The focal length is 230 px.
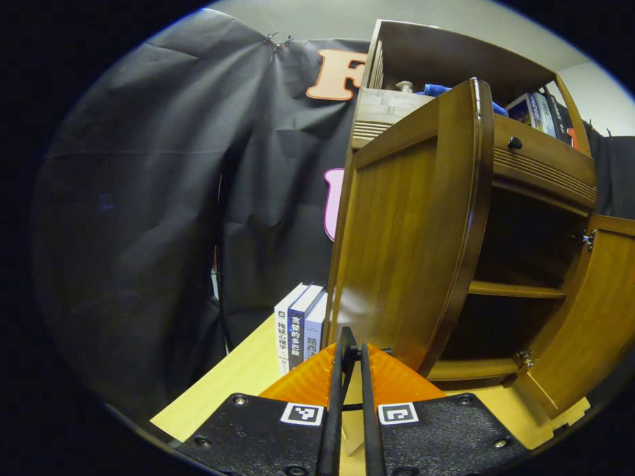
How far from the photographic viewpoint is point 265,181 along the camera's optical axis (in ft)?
2.208

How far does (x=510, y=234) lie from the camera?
483 millimetres

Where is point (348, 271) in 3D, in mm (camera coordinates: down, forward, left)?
(55, 317, -44)

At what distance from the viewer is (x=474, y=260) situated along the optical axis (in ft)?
0.307

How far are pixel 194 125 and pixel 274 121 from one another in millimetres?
287

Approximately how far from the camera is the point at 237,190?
0.633 metres

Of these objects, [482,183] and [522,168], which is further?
[522,168]

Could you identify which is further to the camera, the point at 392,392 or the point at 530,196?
the point at 530,196

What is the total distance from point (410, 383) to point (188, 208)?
0.584 metres

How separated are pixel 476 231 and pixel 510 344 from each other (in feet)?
2.243

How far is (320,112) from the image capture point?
25.49 inches

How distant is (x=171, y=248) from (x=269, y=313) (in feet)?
1.584

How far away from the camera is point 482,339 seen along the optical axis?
49.4 centimetres

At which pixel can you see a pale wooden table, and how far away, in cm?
[235, 381], 42.4 cm

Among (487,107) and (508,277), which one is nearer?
(487,107)

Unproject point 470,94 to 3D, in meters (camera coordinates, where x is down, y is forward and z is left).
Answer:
(-0.090, 0.073, -0.076)

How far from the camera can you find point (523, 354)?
314 mm

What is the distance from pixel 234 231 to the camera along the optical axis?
2.141 ft
